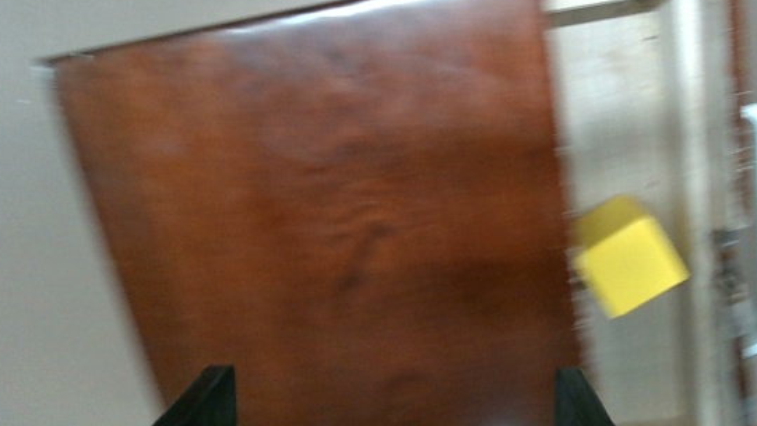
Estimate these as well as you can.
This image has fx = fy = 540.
Is the target, the drawer at <650, 101>, left or right of where the fingers are? -> right
How far is the fingertip position from the yellow block? Answer in mm. Just the number. -> 246
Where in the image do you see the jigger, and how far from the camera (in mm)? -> can't see any jigger
